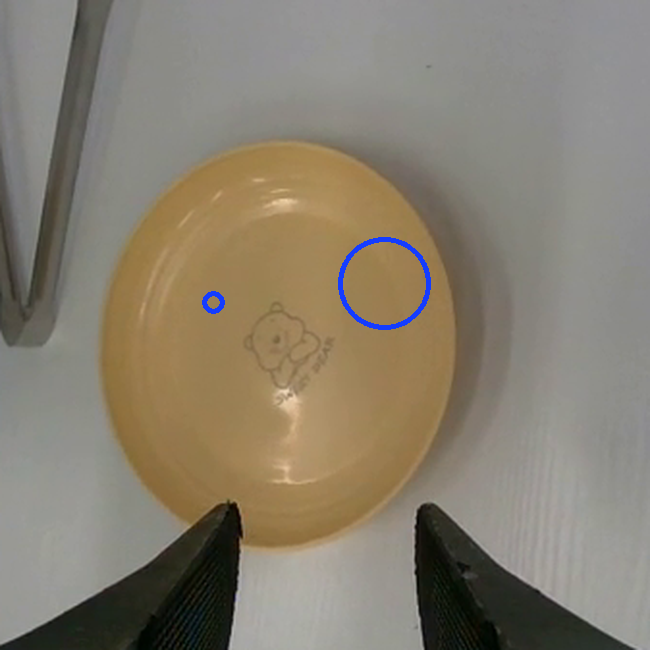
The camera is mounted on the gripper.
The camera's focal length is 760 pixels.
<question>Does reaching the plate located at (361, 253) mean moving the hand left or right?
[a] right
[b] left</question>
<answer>a</answer>
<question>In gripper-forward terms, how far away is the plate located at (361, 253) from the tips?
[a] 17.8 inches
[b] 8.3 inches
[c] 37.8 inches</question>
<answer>b</answer>
